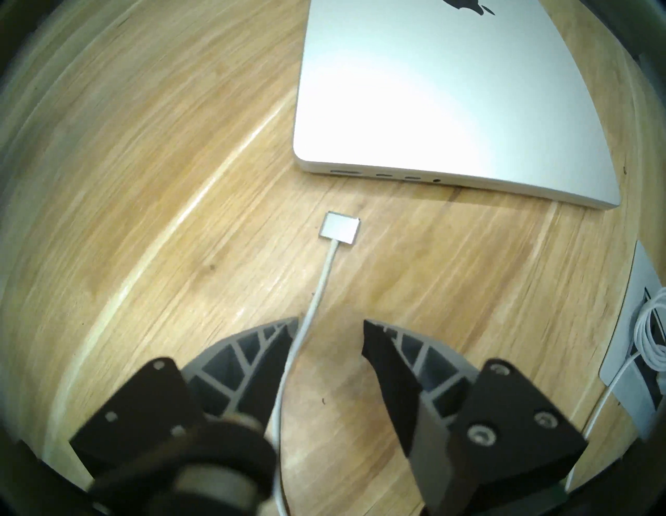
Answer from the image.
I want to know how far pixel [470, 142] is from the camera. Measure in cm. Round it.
It's roughly 12 cm from the lens.
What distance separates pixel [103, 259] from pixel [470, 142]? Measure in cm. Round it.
Roughly 21 cm.
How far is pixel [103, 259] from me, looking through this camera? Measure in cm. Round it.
12 cm or so.
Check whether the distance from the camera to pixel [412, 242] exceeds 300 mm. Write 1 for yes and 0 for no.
0
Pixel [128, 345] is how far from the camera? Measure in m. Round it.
Roughly 0.11 m.
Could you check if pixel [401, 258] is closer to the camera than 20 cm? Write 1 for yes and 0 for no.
1
